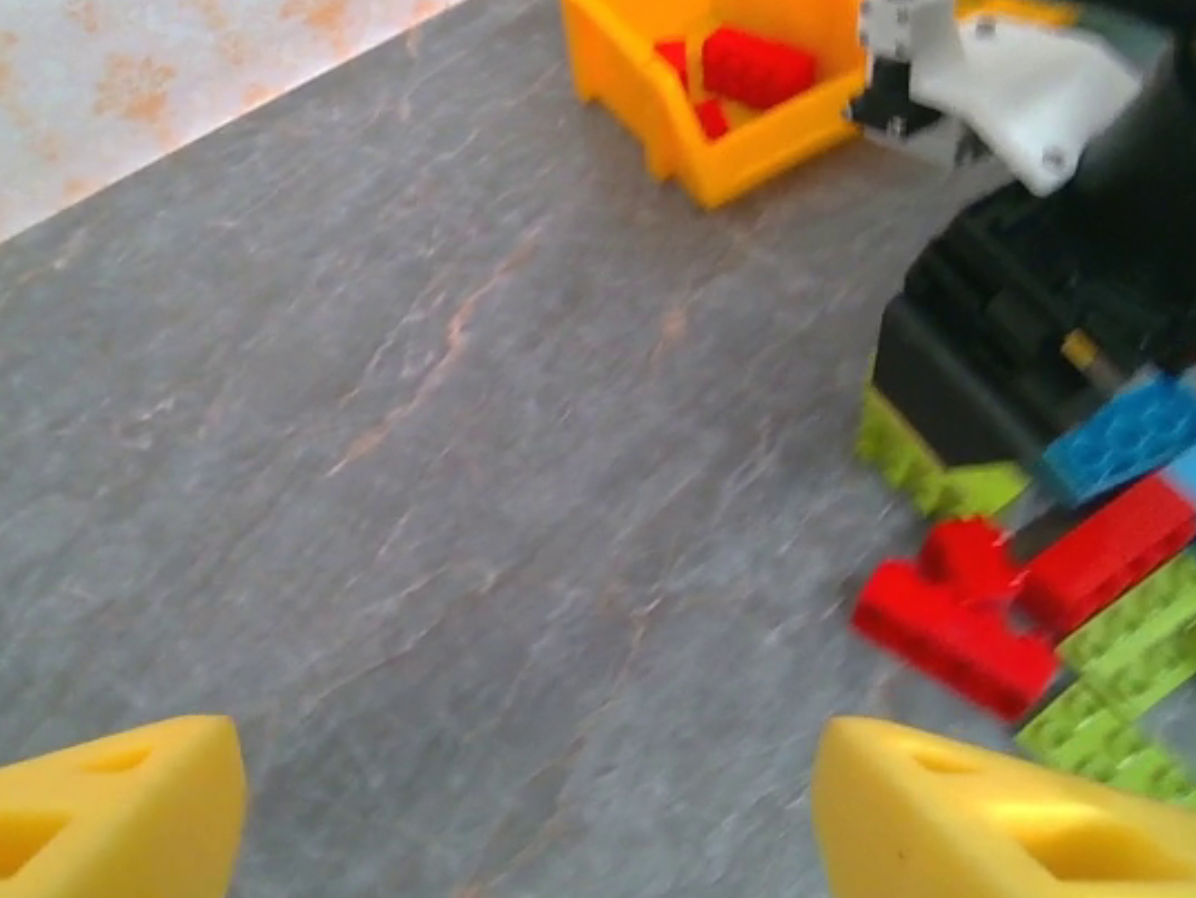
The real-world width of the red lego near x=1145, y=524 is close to 2.7 centimetres.
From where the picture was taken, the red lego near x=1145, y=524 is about 30.9 centimetres away.
